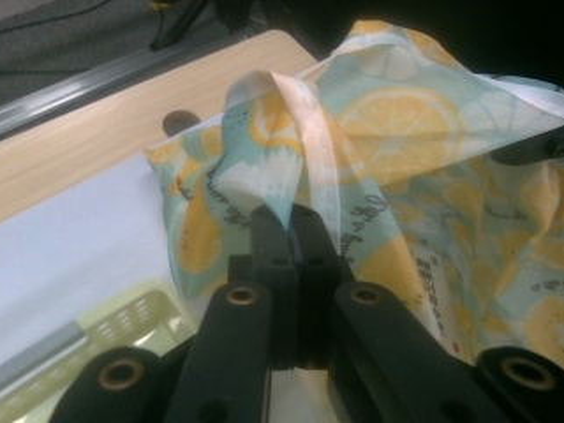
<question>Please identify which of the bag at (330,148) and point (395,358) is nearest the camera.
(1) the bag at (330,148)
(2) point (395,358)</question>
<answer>2</answer>
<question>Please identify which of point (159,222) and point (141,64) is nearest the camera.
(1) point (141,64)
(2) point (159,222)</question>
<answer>2</answer>
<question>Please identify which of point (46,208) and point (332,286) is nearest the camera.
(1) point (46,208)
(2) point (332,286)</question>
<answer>2</answer>
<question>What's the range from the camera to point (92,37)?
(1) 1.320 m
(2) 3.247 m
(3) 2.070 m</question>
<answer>1</answer>
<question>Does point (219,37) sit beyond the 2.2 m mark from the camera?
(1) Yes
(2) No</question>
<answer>2</answer>
